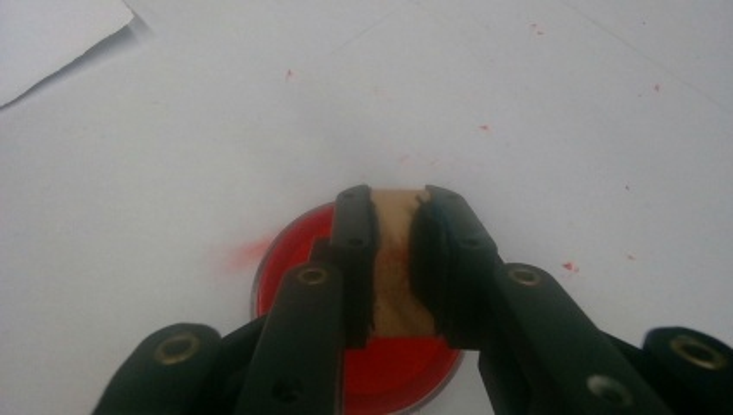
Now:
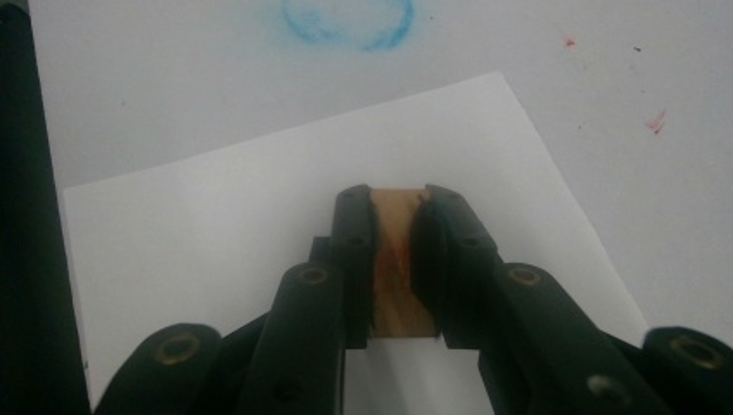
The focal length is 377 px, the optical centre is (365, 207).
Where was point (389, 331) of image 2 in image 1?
moved
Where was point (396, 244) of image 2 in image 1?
moved
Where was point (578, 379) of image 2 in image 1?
on the gripper
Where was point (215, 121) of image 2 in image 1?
out of view
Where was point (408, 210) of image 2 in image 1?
moved
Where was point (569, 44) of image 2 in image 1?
out of view
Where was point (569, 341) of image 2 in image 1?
on the gripper
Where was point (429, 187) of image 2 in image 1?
moved
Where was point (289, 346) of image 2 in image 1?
on the gripper
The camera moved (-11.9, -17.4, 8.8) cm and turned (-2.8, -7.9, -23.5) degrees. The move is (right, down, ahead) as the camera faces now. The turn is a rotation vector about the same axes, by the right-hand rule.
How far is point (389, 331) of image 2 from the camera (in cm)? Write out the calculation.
Match in image 1: it moved, so can't triangulate
Depth ≈ 8.6 cm
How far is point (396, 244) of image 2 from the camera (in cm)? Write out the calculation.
Match in image 1: it moved, so can't triangulate
Depth ≈ 9.2 cm
